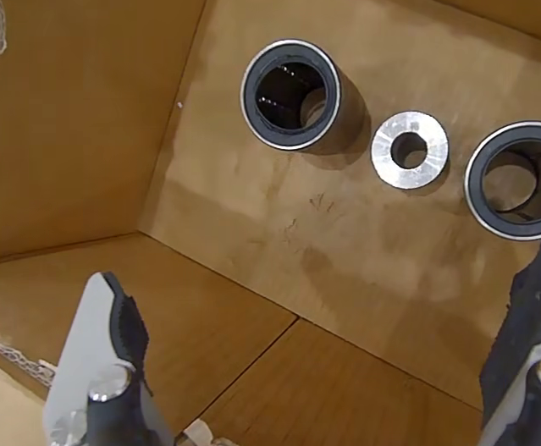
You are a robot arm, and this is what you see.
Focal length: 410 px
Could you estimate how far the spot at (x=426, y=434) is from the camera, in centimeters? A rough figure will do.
20 centimeters

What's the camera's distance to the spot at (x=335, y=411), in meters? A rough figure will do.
0.19 meters

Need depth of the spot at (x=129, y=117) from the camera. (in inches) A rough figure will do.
11 inches

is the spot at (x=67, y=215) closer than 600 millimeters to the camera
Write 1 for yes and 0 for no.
1

